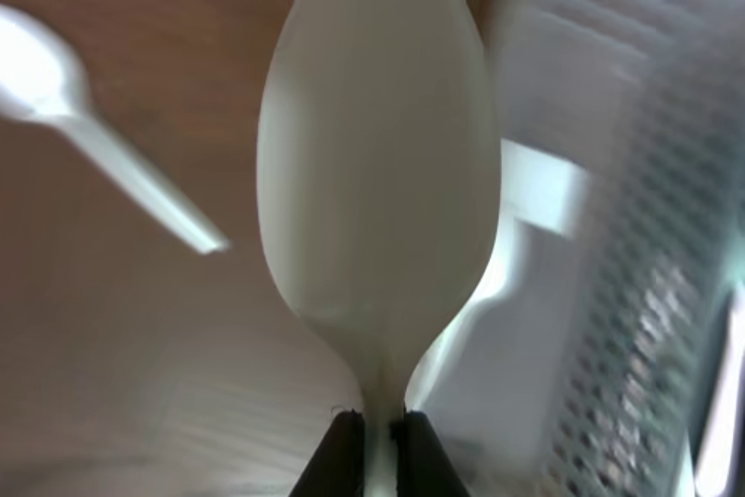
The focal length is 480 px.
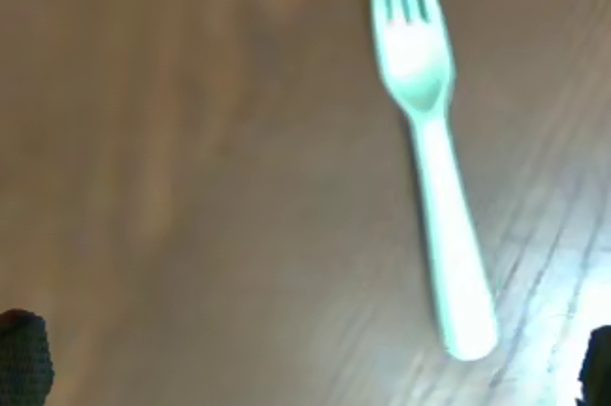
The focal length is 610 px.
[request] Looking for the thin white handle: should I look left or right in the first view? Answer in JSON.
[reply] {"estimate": "left"}
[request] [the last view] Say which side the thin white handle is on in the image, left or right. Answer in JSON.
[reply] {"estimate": "right"}
